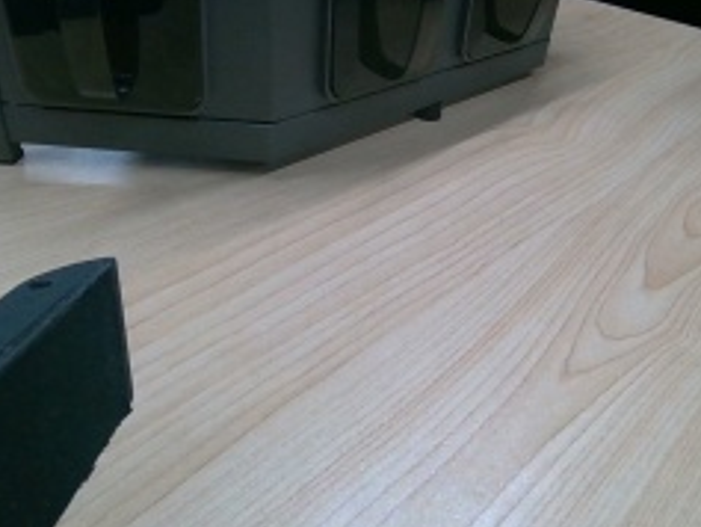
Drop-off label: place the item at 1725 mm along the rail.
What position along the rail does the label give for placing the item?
The label gives 1725 mm along the rail.

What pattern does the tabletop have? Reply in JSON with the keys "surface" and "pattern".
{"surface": "tabletop", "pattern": "wood grain"}

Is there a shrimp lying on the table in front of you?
No, there is no shrimp on the table.

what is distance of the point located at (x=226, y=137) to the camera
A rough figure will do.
29 centimetres

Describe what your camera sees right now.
A light wood-grain surface fills most of the view. At the top is the lower part of a dark grey, angular object with glossy, dark recessed panels, standing on small feet. A dark, blocky piece, probably part of the gripper, juts in from the lower left.

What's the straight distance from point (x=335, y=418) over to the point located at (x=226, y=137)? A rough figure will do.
15 centimetres

